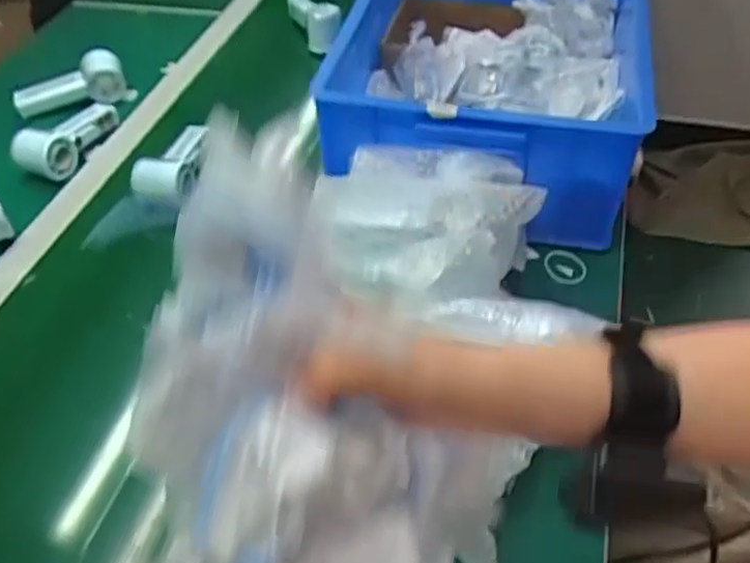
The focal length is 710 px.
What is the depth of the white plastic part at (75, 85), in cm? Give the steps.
Endpoints: (12, 93), (124, 74)
Real span ≈ 16.0 cm
Span in the image = √((124 − 12)² + (93 − 74)²) = 114 px
Distance from the camera = focal length × real span ÷ span in the image = 710 × 16.0 ÷ 114 = 99.6 cm
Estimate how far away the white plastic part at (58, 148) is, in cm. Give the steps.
Endpoints: (12, 159), (120, 121)
Real span ≈ 14.7 cm
Span in the image = √((120 − 12)² + (159 − 121)²) = 114 px
Distance from the camera = focal length × real span ÷ span in the image = 710 × 14.7 ÷ 114 = 91.6 cm
